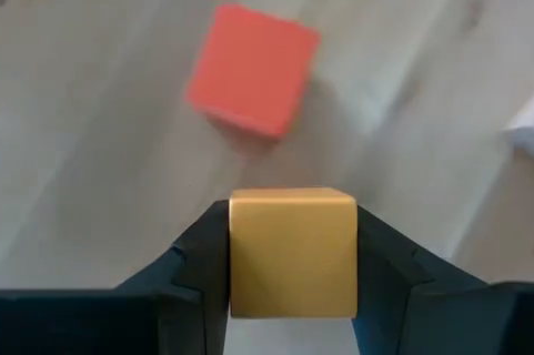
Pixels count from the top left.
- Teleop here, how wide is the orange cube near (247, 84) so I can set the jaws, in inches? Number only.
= 1.2
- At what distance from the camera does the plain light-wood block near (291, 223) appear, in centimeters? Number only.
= 8.3
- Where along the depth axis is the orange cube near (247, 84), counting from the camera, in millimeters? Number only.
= 99
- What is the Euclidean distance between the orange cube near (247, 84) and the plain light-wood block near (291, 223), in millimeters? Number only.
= 40
